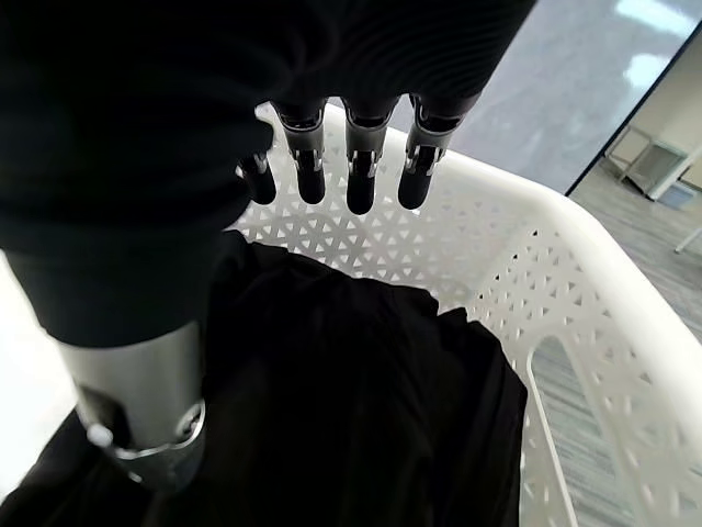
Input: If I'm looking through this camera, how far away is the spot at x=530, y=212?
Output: Around 21.6 cm.
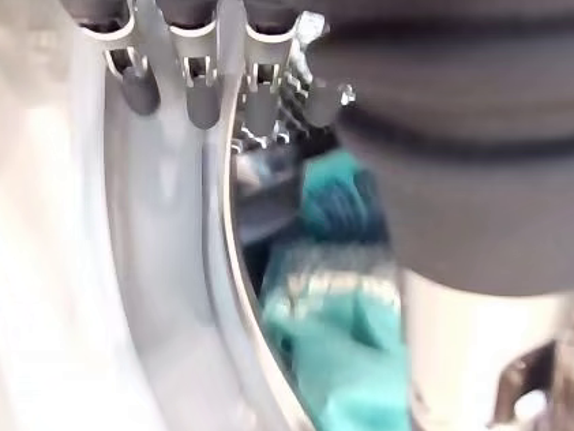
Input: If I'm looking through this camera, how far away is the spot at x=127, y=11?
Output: Around 10.8 cm.
